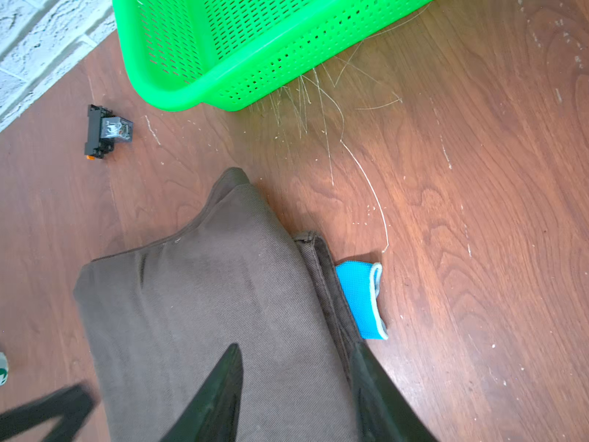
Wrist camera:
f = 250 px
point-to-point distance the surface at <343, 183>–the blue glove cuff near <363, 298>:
10.8 cm.
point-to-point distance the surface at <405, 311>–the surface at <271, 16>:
33.4 cm.
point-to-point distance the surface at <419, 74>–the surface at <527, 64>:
8.4 cm.
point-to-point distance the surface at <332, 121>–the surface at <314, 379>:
22.9 cm.
